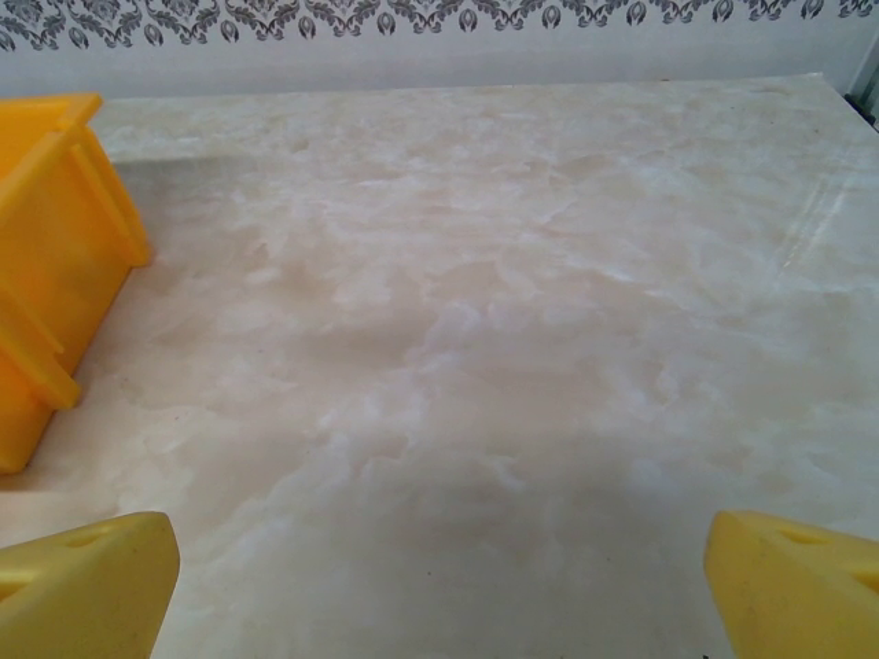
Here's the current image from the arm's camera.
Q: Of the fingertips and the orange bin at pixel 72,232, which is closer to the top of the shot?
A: the orange bin at pixel 72,232
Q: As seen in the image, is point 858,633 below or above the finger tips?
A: below
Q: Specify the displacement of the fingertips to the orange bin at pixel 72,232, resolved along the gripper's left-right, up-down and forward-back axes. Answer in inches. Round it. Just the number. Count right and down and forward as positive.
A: (-6, 0, 6)
